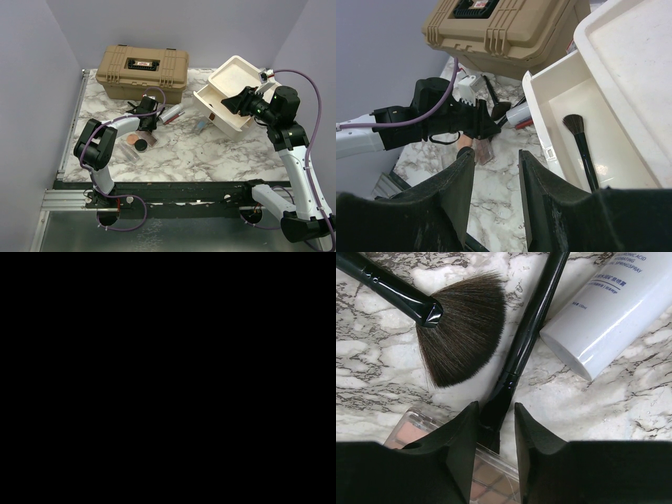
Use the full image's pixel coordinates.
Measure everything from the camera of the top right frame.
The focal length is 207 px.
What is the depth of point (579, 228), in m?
0.038
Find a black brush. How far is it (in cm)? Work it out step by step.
Location: (583, 147)
Opposite edges: (570, 114), (597, 180)
Apparent size = sqrt((597 - 570)^2 + (180 - 114)^2) = 71 px
True size: about 9.8 cm
Depth = focal length * true size / apparent size = 207 * 9.8 / 71 = 28.6 cm
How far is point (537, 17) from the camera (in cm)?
36.5
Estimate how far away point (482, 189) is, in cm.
55.1
